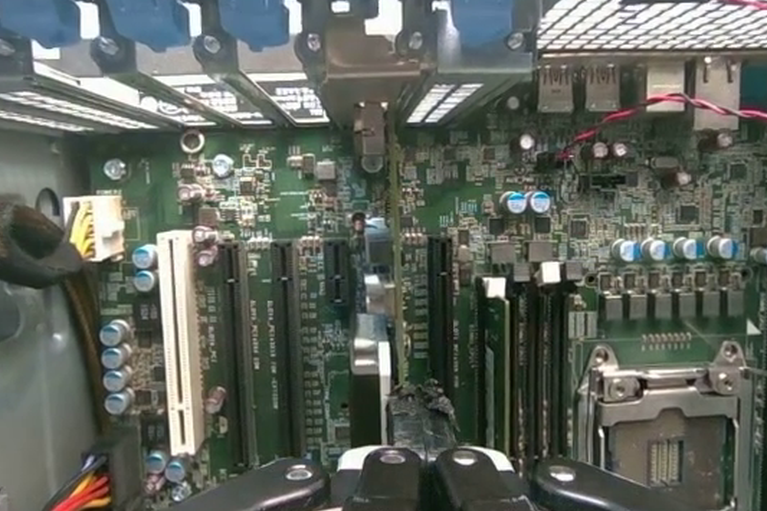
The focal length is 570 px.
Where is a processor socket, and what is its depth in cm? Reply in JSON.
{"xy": [661, 426], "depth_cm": 23.7}
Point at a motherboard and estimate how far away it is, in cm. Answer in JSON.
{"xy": [559, 282], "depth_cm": 21.6}
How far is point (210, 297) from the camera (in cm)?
22.5
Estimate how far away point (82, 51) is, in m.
0.112
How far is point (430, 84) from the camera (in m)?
0.129
